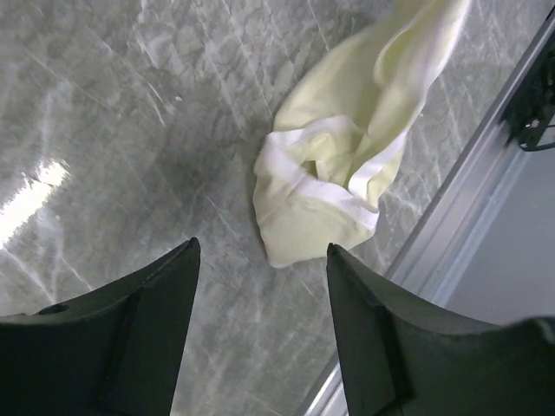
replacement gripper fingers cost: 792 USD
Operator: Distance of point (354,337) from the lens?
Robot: approximately 10 centimetres
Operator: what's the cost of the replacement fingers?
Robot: 792 USD
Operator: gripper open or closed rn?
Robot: Open
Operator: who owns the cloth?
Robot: Can't tell who owns it from a photo.
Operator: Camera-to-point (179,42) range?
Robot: approximately 24 centimetres
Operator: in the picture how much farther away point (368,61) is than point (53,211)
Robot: approximately 6 centimetres
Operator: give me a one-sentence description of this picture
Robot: Two black gripper fingers are over a grey speckled surface with a crumpled pale yellow, white-edged cloth on it, and a grey panel or edge runs along the right side.
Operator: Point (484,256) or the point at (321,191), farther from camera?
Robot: point (484,256)
